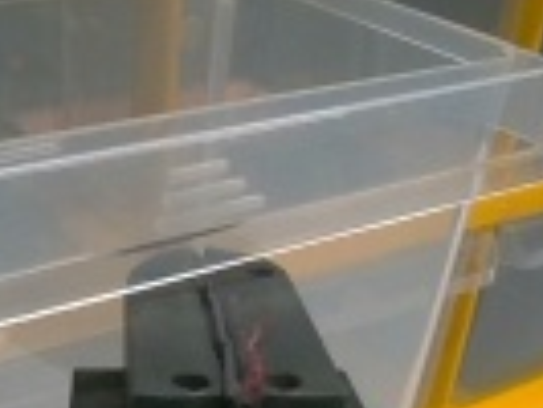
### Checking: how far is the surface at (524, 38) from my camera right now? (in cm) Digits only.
27.5

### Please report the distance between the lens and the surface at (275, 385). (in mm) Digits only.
88

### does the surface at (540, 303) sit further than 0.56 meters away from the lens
no

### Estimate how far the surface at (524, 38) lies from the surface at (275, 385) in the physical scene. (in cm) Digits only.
21.0

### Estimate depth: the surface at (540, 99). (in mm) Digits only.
122

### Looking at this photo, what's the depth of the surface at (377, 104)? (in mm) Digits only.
100

